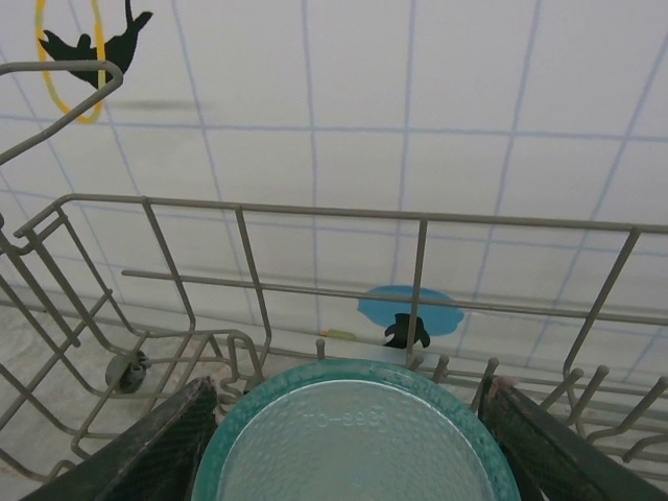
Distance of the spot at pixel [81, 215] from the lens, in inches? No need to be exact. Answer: Approx. 15 in.
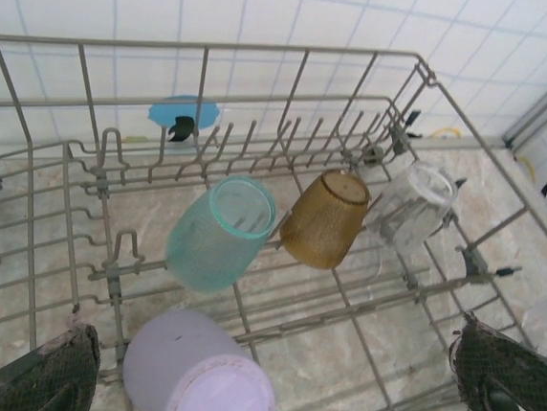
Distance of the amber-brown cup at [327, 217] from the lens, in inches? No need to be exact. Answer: Approx. 13 in.
